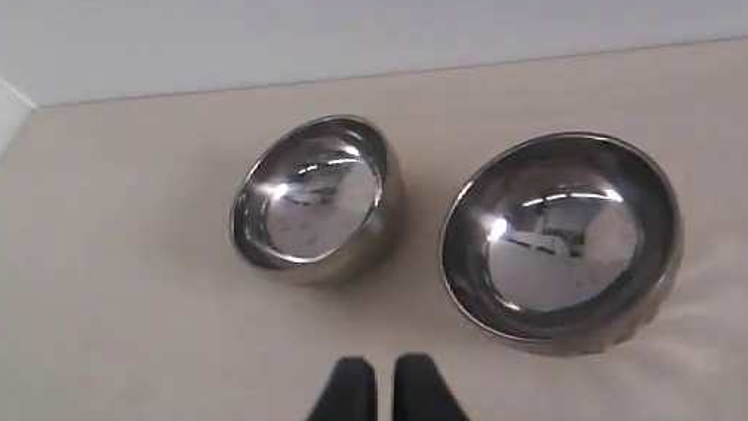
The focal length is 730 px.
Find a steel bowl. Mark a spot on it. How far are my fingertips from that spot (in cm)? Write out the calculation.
Where the fingertips would meet: at (381, 408), depth ≈ 12.0 cm
Steel bowl: at (562, 237), depth ≈ 45.2 cm
Ahead = object depth − fingertip depth = 45.2 − 12.0 = 33.2 cm
Right of the fingertips ≈ 11.0 cm
Down from the fingertips ≈ -1.7 cm
Straight-line distance = √(ahead² + right² + down²) = √(33.2² + 11.0² + (-1.7)²) = 35.0 cm
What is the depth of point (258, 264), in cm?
51.1
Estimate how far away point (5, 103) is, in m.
0.97
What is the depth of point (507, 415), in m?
0.44
